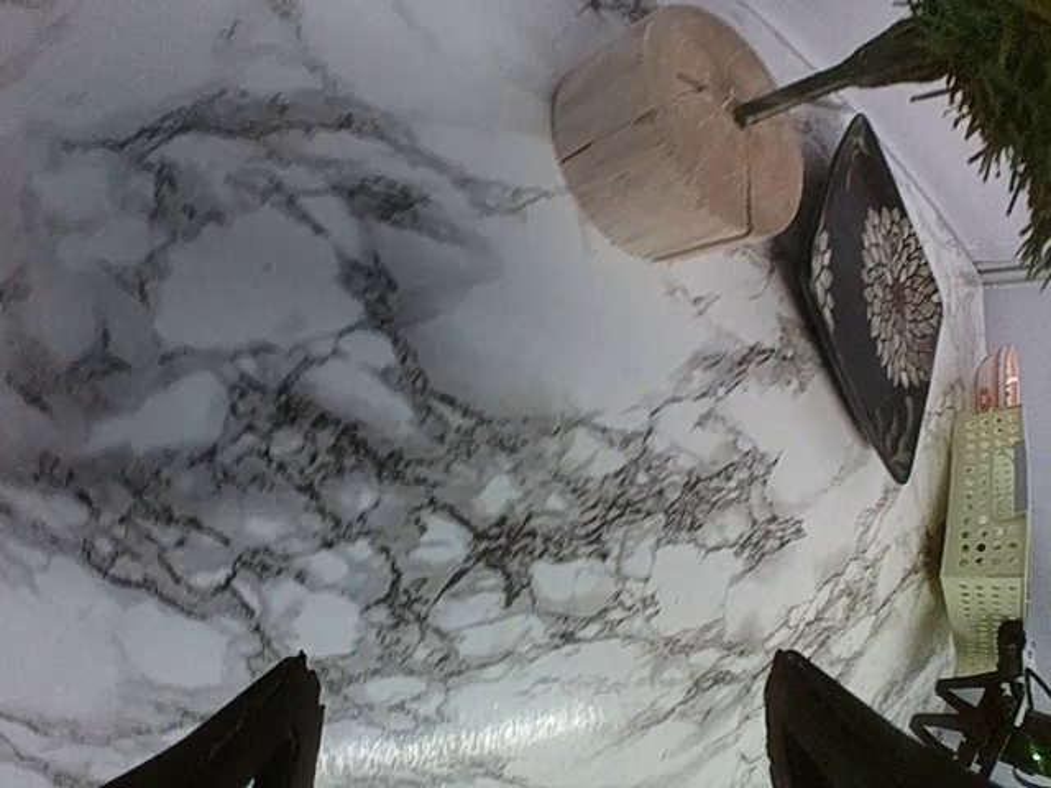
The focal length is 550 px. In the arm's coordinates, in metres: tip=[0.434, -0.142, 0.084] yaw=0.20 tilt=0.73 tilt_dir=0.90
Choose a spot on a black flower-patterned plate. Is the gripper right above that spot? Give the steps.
Black flower-patterned plate: pixel (871, 288)
Where the gripper would land: (396, 586)
Gap right in the image ≈ 0.319 m
Gap up in the image ≈ 0.132 m
Image right, in the arm's axes = (cos(yaw), sin(yaw)) = (cos(0.20), sin(0.20)) = (0.980, 0.199)
Image up, in the arm's axes = (-sin(yaw), cos(yaw)) = (-0.199, 0.980)
Move = gap right * image right + gap up * image up = 0.319 * (0.980, 0.199) + 0.132 * (-0.199, 0.980) = (0.286, 0.193) m
Target = tip + move = (0.434, -0.142) + (0.286, 0.193) = (0.720, 0.051) m
Distance to move = sqrt(0.286^2 + 0.193^2) = 0.345 m
Lined up (within 0.02 m)? 0.345 >= 0.02, so no
